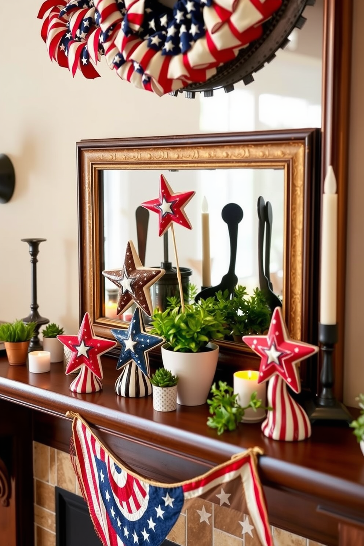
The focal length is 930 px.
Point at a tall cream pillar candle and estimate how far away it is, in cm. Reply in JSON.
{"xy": [328, 250], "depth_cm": 134.8}
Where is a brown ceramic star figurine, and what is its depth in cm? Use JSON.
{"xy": [134, 281], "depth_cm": 155.2}
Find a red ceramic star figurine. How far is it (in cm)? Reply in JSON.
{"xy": [279, 379], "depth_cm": 137.0}
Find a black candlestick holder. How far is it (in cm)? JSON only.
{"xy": [33, 304], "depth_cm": 181.0}
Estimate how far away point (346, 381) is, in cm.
144.9
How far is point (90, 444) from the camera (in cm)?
158.5
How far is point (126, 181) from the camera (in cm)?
167.3
